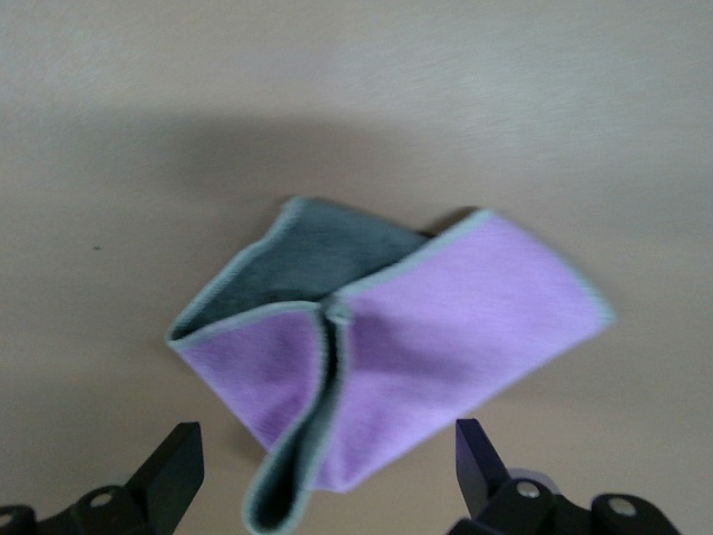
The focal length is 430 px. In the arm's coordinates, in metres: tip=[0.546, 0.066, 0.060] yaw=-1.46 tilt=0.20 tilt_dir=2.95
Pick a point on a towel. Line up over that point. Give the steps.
Towel: at (352, 333)
Going straight down, the gripper lands at: (340, 369)
Offset right in the image ≈ 0.006 m
Offset up in the image ≈ 0.015 m
Image right, in the arm's axes = (cos(yaw), sin(yaw)) = (cos(-1.46), sin(-1.46)) = (0.111, -0.994)
Image up, in the arm's axes = (-sin(yaw), cos(yaw)) = (0.994, 0.111)
Move = offset right × image right + offset up × image up = 0.006 × (0.111, -0.994) + 0.015 × (0.994, 0.111) = (0.016, -0.004) m
New position = tip + move = (0.546, 0.066) + (0.016, -0.004) = (0.562, 0.062) m
Length of the move = √(0.016² + (-0.004)²) = 0.016 m
Lined up already (within 0.02 m)? 0.016 < 0.02, so yes
